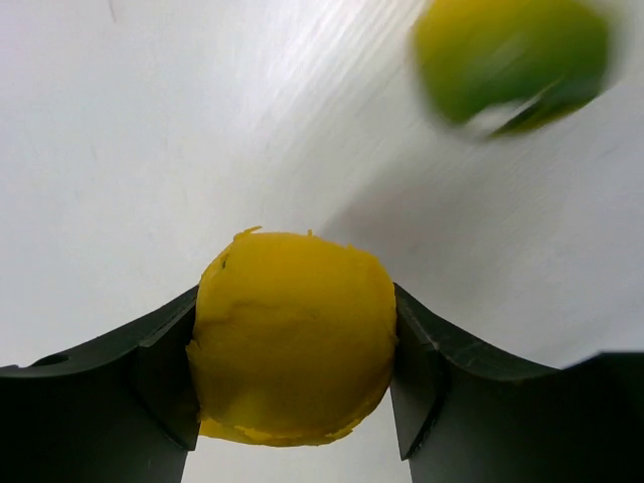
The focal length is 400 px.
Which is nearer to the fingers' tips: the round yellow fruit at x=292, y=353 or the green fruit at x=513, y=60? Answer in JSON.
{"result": "round yellow fruit"}
